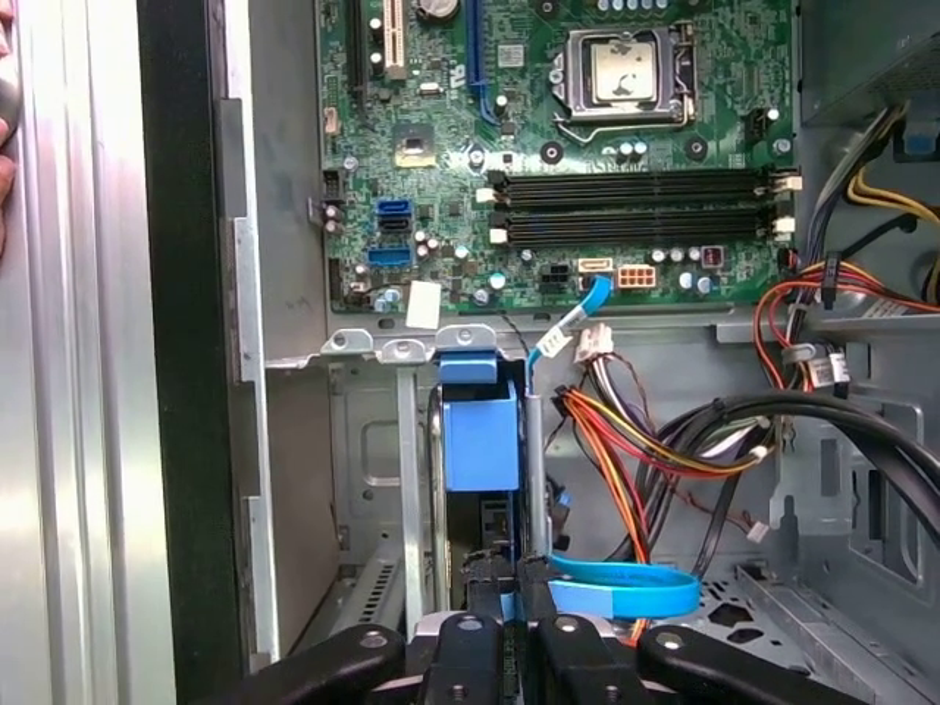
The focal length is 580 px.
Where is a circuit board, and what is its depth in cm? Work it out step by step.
Pixel: (445, 109)
Opposite edges: (322, 156), (793, 156)
Apparent size = 793 - 322 = 471 px
Physical size ~ 25.1 cm
Distance = focal length * physical size / apparent size = 580 * 25.1 / 471 = 30.9 cm
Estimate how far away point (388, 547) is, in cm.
33.1
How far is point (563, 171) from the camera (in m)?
0.308
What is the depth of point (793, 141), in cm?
31.2
